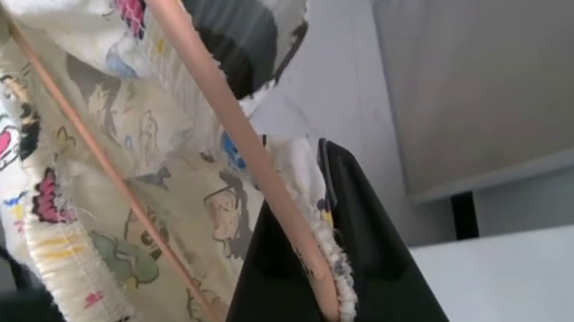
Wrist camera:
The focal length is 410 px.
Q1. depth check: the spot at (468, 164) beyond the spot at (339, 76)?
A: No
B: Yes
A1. A

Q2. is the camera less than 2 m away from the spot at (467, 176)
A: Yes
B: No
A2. A

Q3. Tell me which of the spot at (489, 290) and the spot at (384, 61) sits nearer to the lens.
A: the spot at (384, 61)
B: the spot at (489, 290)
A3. B

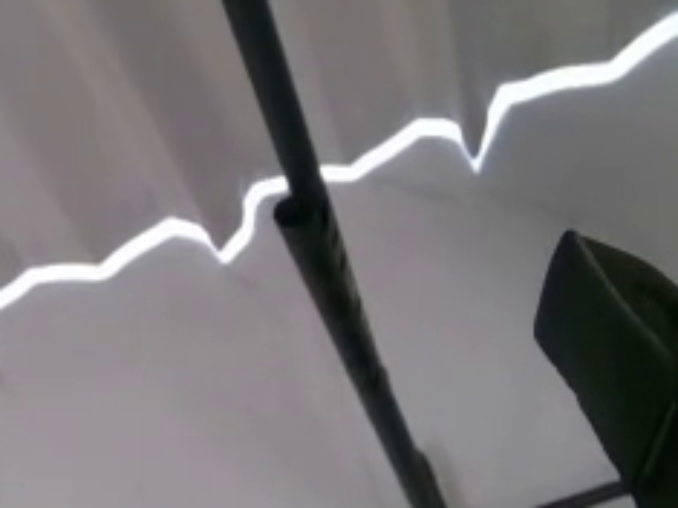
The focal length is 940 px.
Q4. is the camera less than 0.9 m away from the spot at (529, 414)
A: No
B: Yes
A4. A

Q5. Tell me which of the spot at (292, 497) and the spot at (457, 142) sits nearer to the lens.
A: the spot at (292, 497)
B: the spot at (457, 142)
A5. A

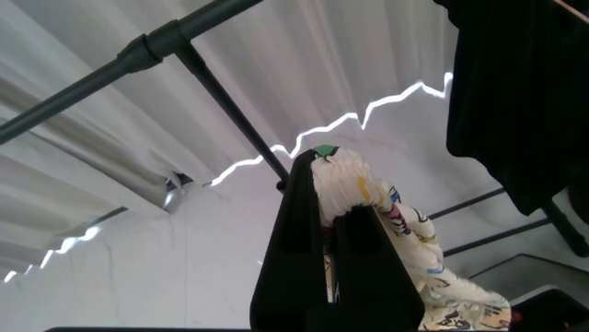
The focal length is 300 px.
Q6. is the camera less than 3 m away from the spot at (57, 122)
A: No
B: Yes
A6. B

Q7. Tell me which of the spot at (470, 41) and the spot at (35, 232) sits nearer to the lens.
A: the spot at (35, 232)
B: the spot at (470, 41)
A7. B

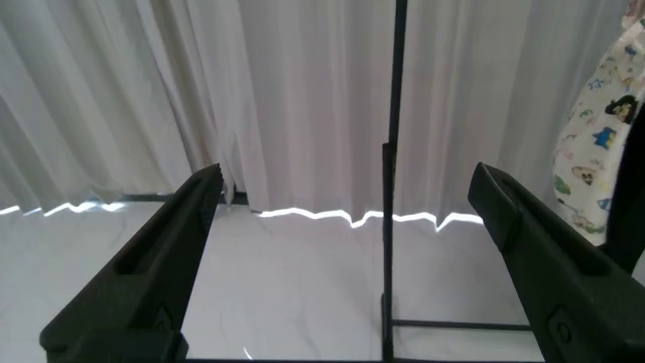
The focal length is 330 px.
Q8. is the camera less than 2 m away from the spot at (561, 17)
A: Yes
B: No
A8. A

